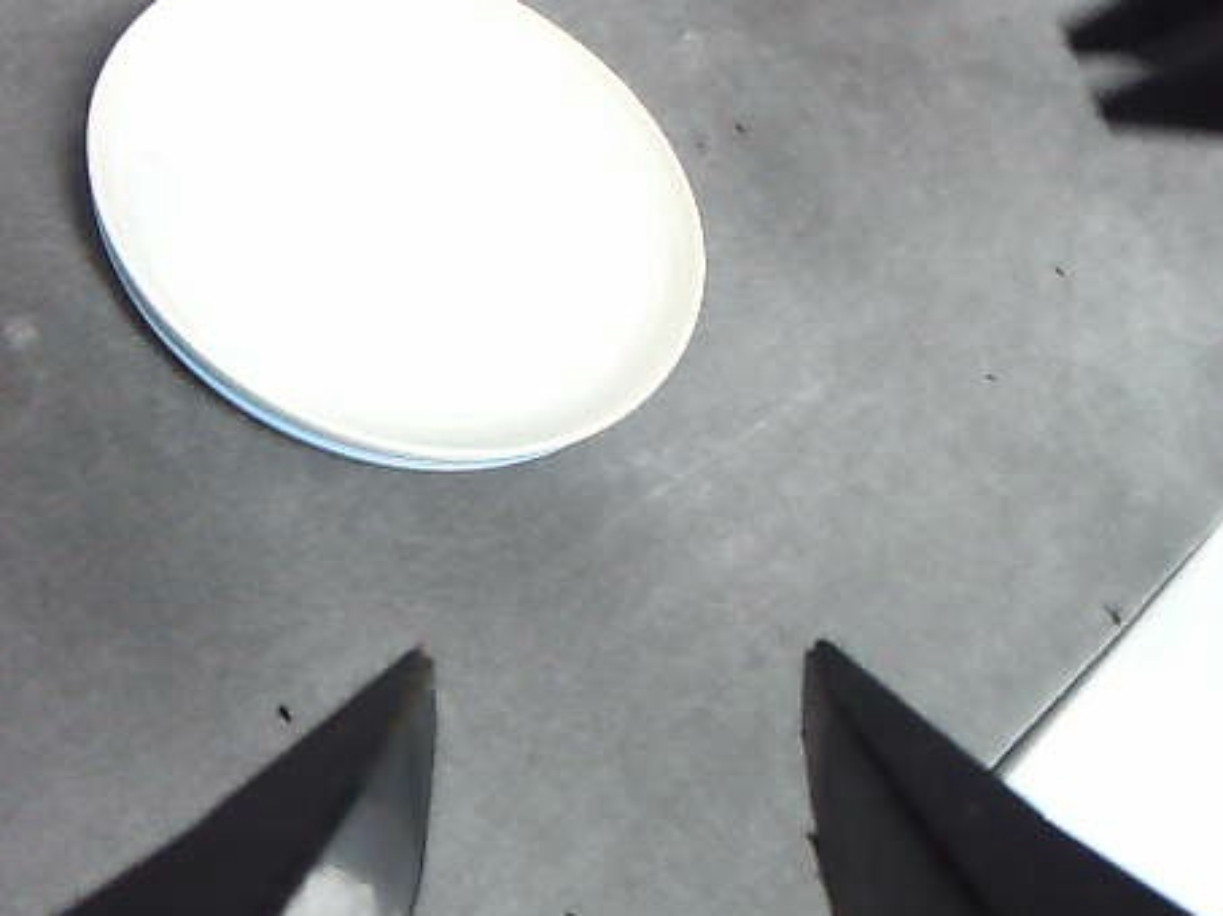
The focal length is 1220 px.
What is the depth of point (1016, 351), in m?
0.531
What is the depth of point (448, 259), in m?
0.425
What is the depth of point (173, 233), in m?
0.384
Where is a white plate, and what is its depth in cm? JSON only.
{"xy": [397, 214], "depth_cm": 42.5}
